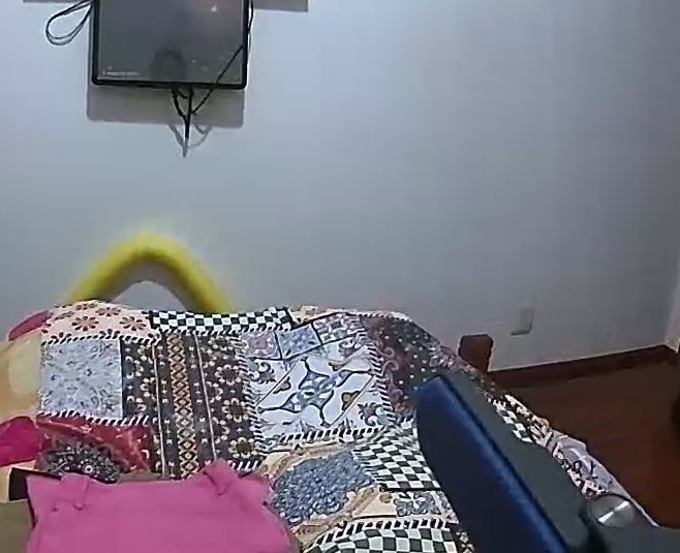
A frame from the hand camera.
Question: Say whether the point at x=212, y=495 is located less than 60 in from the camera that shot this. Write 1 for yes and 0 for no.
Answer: 1

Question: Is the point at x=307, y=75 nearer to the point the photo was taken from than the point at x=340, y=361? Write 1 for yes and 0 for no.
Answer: 0

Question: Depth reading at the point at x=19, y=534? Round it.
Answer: About 22 in

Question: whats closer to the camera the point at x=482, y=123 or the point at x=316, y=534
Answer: The point at x=316, y=534

